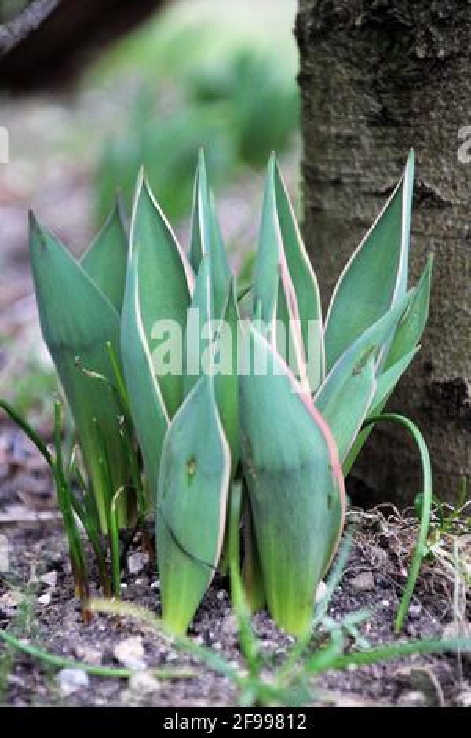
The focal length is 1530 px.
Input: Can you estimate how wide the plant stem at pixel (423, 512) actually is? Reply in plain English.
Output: It's about 3 mm across.
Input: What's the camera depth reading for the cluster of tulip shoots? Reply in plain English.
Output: That's 491 mm.
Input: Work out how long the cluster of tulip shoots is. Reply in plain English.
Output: About 165 mm, I think.
